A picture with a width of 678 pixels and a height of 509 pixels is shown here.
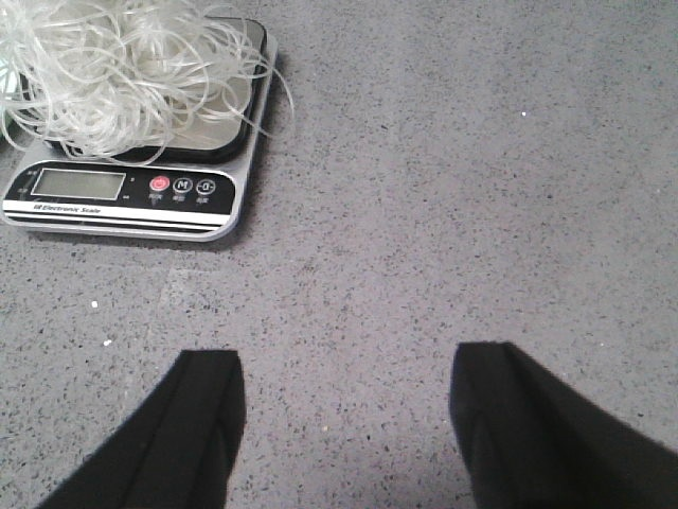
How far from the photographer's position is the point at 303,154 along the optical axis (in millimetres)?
374

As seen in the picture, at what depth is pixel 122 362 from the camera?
285 mm

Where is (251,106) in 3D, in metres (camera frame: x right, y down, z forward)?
(-0.057, -0.092, 0.356)

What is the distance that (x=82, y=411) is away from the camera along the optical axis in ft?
0.887

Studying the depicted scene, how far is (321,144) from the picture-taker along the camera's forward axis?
0.380 m

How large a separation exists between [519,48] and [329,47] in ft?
0.527

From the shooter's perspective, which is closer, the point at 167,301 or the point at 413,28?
the point at 167,301

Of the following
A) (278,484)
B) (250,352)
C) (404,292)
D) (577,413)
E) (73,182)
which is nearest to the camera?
(577,413)

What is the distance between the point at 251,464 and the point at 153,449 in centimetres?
19.4

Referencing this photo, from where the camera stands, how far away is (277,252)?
32.6 cm

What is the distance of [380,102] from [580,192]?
0.521 feet

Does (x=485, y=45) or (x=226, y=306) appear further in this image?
(x=485, y=45)

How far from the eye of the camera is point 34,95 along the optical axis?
0.325m

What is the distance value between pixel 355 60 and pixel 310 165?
0.405ft

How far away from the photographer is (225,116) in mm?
344

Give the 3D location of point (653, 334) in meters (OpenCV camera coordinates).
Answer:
(0.178, 0.052, 0.295)

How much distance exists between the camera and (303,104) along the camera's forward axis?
40.4cm

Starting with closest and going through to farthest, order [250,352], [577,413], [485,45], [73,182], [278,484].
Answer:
[577,413], [278,484], [250,352], [73,182], [485,45]

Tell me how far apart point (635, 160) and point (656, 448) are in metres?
0.352

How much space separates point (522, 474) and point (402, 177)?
298mm

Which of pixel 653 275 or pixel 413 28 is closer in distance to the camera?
pixel 653 275

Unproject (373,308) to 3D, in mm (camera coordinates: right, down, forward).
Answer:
(22, 38, 304)

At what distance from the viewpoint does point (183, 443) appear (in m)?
0.079
